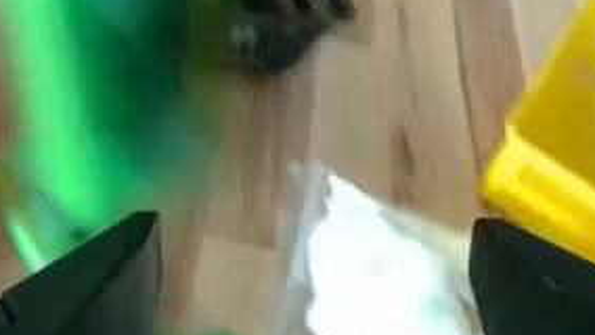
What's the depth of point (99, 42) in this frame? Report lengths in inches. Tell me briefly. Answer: Its depth is about 4.0 inches.
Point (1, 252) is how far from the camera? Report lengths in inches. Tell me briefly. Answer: It's roughly 10.5 inches from the lens.
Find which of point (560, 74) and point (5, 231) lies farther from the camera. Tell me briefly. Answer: That would be point (560, 74).
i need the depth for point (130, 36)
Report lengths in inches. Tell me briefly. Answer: Close to 4.0 inches.
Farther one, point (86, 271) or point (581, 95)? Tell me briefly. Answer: It would be point (581, 95).
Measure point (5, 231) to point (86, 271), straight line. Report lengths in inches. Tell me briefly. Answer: About 8.3 inches.
